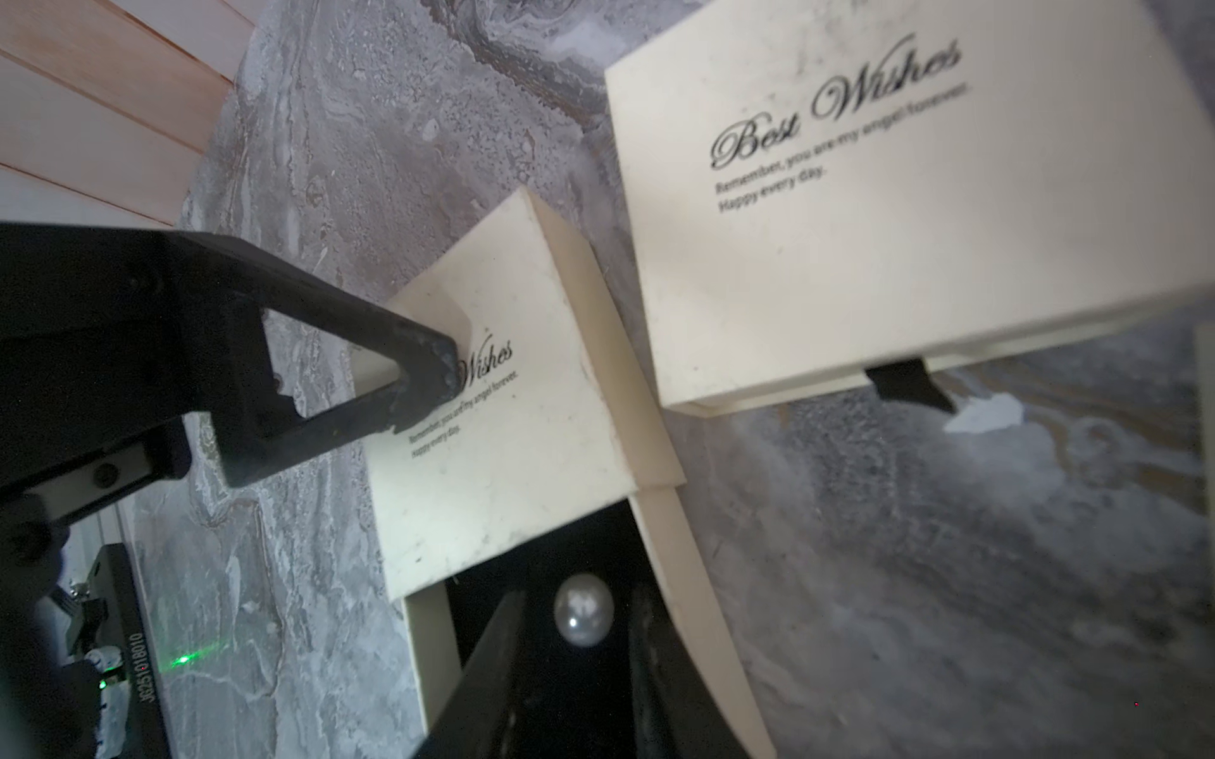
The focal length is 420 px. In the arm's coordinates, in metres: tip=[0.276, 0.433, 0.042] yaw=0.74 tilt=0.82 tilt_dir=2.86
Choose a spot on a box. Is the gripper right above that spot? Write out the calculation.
Box: at (909, 180)
Where the gripper would land: (633, 589)
Gap right in the image: about 0.066 m
Gap up in the image: about 0.074 m
Image right, in the arm's axes = (cos(yaw), sin(yaw)) = (cos(0.74), sin(0.74)) = (0.738, 0.674)
Image up, in the arm's axes = (-sin(yaw), cos(yaw)) = (-0.674, 0.738)
Move = gap right * image right + gap up * image up = 0.066 * (0.738, 0.674) + 0.074 * (-0.674, 0.738) = (-0.001, 0.099) m
Goal = tip + move = (0.276, 0.433) + (-0.001, 0.099) = (0.275, 0.532) m
Length of the move = sqrt((-0.001)^2 + 0.099^2) = 0.099 m
Lined up (within 0.02 m)? 0.099 >= 0.02, so no
